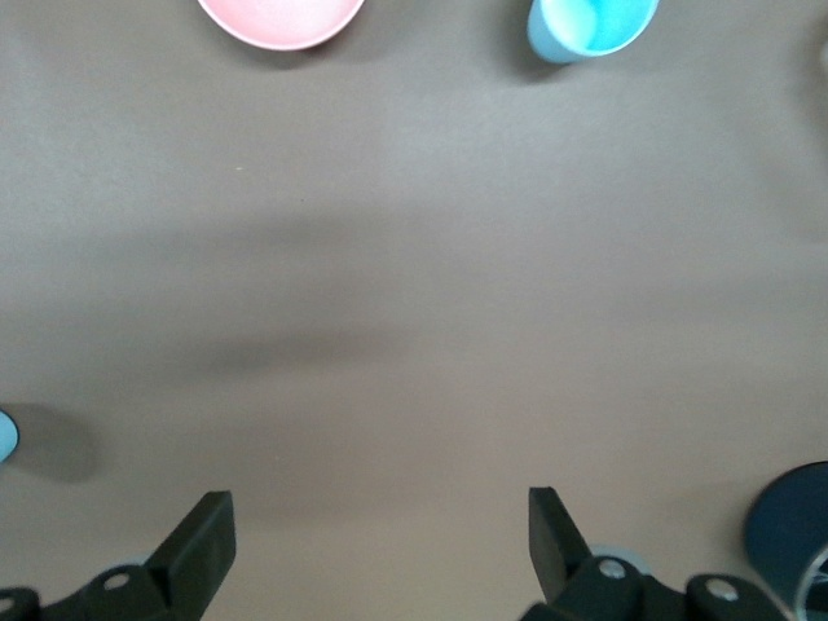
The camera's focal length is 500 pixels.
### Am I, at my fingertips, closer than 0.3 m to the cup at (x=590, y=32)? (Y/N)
N

